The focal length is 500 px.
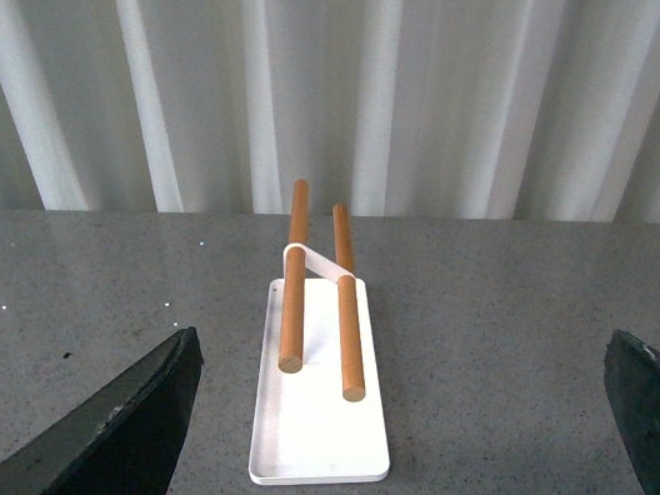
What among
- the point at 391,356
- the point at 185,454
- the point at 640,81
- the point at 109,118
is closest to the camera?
the point at 185,454

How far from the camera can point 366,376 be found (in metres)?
0.460

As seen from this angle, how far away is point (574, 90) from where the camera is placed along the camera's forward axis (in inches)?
25.72

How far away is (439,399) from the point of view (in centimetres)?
44.4

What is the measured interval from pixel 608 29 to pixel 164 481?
70.3 centimetres

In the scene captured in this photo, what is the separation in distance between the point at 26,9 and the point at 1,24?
0.033m

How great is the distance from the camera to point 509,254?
0.655m

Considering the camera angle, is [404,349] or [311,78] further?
[311,78]

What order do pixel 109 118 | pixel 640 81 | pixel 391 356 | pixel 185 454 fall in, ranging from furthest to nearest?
pixel 109 118 → pixel 640 81 → pixel 391 356 → pixel 185 454

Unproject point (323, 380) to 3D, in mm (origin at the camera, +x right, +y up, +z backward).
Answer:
(-6, -121, -457)

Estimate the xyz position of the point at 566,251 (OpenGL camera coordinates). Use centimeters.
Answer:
(32.3, -0.6, -66.4)

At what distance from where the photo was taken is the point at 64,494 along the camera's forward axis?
0.204 ft

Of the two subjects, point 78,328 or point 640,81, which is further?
point 640,81

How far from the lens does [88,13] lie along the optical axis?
0.620m

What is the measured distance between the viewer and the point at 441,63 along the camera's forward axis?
62.9 cm

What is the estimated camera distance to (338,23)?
0.608m

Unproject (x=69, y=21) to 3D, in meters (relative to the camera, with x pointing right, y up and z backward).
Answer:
(-0.319, 0.276, -0.620)

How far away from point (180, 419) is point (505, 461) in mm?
367

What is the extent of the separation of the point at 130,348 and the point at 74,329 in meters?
0.072

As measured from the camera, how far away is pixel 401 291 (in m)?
0.581

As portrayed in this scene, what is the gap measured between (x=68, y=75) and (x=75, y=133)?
0.075 m

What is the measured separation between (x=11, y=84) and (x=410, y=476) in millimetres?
642

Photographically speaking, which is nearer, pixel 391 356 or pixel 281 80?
pixel 391 356
